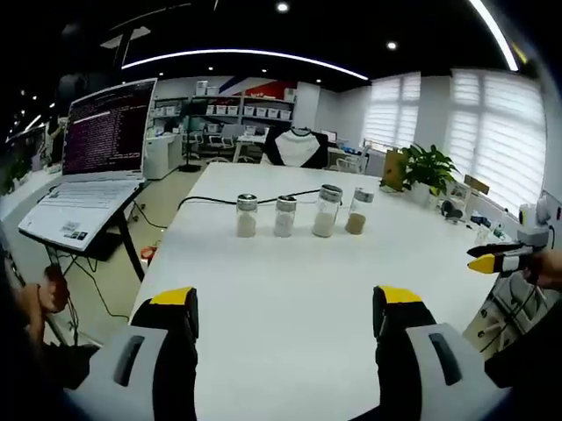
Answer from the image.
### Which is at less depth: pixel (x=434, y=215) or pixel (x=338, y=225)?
pixel (x=338, y=225)

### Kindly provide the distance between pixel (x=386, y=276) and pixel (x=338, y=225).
8.6 in

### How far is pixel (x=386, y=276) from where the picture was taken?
13.1 in

